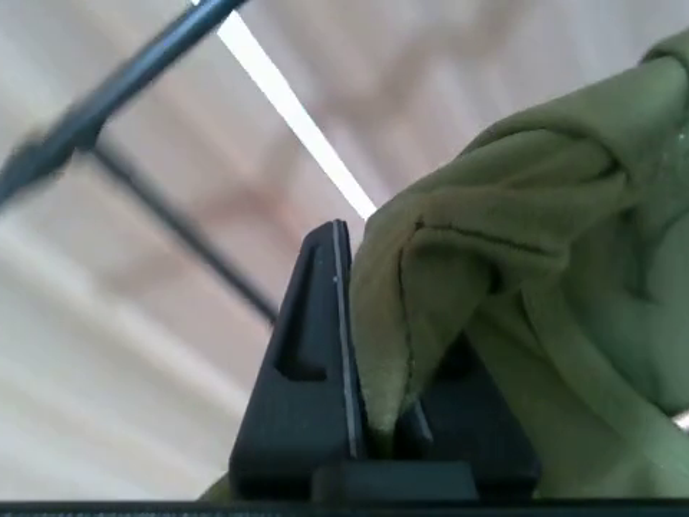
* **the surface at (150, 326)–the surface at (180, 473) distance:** 18.3 inches
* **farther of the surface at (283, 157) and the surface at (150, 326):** The surface at (150, 326)
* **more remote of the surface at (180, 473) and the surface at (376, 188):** The surface at (180, 473)
